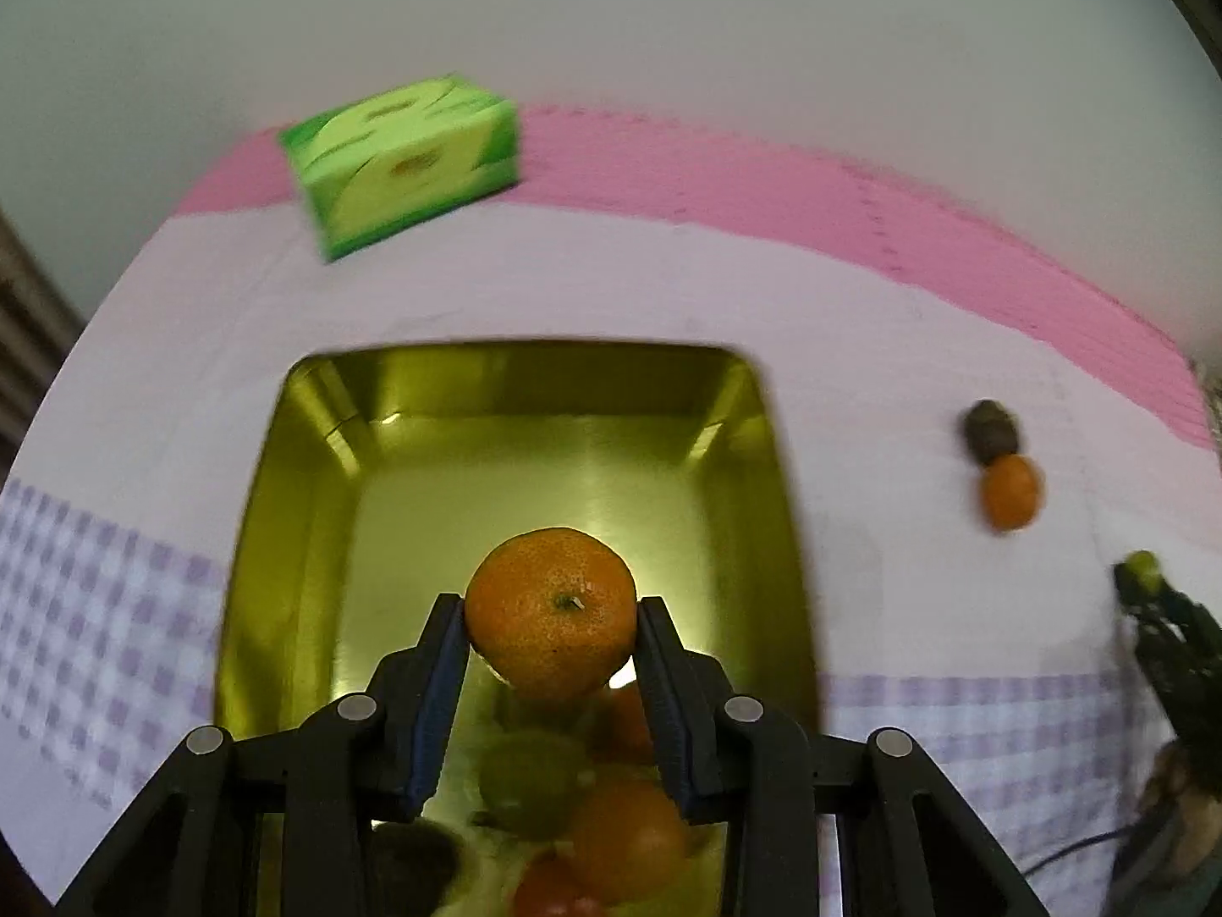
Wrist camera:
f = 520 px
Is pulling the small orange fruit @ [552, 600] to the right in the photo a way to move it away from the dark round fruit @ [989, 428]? no
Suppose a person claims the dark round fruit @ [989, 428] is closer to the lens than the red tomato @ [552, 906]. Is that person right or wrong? wrong
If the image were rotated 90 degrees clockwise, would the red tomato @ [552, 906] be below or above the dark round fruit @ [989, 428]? above
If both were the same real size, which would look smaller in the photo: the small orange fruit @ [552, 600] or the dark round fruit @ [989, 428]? the dark round fruit
